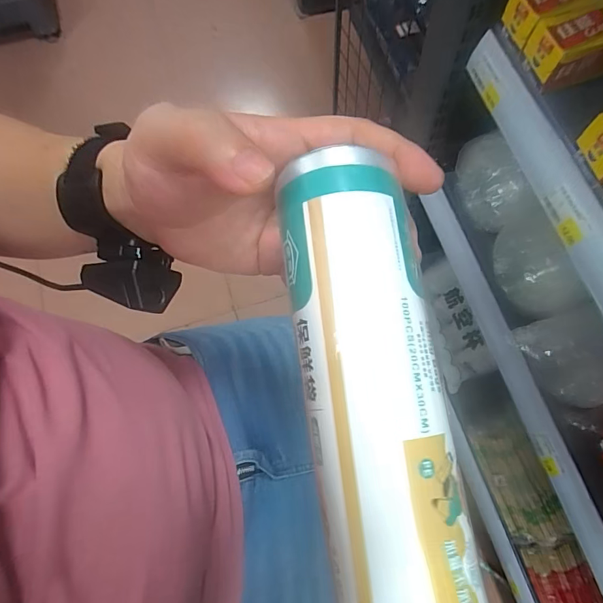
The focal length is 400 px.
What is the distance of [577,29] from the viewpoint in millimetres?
378

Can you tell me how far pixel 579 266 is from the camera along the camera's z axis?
380mm

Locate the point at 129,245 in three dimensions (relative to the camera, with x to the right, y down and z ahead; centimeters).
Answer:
(-10.4, -3.3, 25.8)

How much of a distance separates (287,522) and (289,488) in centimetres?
3.3

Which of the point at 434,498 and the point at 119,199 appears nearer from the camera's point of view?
the point at 434,498

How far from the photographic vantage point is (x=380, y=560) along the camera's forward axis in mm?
123

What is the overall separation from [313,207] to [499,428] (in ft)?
2.540

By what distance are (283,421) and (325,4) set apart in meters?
1.566

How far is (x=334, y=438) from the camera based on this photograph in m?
0.141

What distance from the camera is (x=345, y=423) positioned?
138 millimetres

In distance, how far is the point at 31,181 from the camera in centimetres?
26.3

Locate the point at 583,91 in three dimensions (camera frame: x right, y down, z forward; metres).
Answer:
(0.317, -0.234, 0.444)

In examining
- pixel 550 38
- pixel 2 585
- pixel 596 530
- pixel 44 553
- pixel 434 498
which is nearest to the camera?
pixel 434 498

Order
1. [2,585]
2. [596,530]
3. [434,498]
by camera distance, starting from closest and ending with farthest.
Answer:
[434,498] → [2,585] → [596,530]

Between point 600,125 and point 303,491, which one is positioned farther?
point 303,491

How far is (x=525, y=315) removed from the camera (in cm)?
53.9

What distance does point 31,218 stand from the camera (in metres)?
0.276

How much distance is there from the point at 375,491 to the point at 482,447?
0.756 meters

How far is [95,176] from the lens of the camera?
24.1 cm

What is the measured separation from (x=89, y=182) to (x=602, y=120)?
40.1 cm

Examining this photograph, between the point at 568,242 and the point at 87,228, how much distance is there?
417mm

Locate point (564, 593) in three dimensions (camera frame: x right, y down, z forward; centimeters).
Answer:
(48.9, 54.6, 67.6)

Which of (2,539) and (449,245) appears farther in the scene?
(449,245)
